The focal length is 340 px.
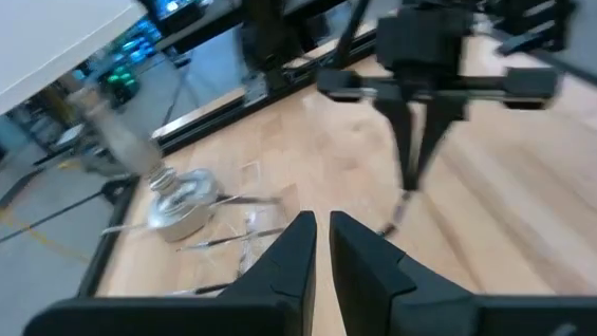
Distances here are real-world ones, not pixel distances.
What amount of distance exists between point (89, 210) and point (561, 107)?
3.320 m

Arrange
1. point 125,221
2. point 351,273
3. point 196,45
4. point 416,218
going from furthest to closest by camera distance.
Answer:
1. point 196,45
2. point 125,221
3. point 416,218
4. point 351,273

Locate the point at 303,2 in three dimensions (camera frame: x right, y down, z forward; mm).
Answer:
(15, -501, 1027)

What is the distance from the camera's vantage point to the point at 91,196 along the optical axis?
10.275 ft

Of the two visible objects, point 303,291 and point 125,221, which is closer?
point 303,291

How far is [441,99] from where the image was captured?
0.877ft

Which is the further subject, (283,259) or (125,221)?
(125,221)

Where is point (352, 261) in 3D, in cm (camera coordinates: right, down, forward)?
(1.2, 2.2, 8.0)

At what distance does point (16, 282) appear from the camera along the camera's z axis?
98.52 inches

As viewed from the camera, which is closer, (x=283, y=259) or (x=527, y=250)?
(x=283, y=259)

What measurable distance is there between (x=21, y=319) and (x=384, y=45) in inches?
111.54

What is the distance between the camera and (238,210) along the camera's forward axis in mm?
518

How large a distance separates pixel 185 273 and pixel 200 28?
872 mm

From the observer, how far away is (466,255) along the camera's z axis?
323 mm

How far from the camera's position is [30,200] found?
377.8cm

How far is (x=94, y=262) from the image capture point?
21.90 inches

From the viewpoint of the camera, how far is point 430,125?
27.6 centimetres

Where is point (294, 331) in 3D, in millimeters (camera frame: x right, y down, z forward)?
(-1, 21, 45)

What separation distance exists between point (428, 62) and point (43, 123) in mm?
5703

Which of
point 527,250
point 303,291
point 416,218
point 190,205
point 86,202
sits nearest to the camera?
point 303,291

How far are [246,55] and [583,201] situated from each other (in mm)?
571

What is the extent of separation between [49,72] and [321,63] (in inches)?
20.77

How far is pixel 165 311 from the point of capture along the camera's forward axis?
0.035 m
